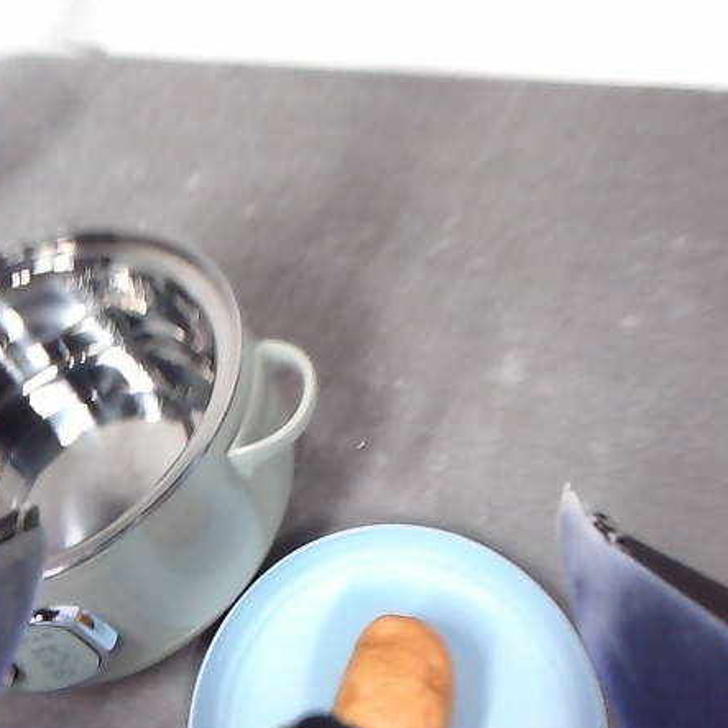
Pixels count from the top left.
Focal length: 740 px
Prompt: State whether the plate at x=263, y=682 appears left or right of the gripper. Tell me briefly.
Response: Should be left.

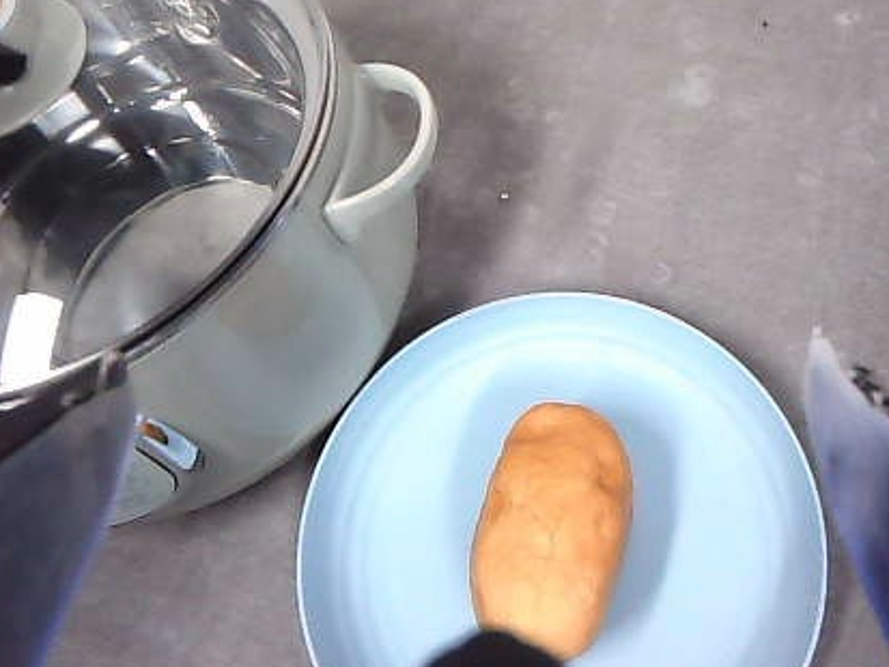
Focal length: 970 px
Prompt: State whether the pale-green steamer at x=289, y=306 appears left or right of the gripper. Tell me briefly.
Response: Should be left.

